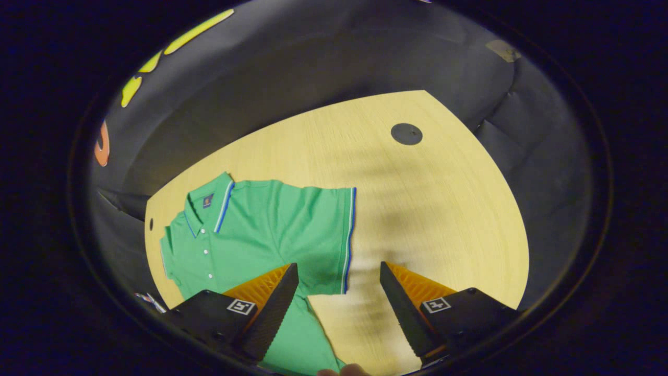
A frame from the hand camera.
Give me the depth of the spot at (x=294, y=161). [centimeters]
Somewhere near 27.2 cm.
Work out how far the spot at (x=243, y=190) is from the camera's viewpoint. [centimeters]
26.4 cm or so.
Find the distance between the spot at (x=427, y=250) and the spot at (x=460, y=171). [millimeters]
Estimated: 144 mm.
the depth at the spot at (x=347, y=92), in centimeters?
Looks like 30.0 cm.
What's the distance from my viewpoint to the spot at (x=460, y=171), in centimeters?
About 20.2 cm from the camera.
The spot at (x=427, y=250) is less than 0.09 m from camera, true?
No
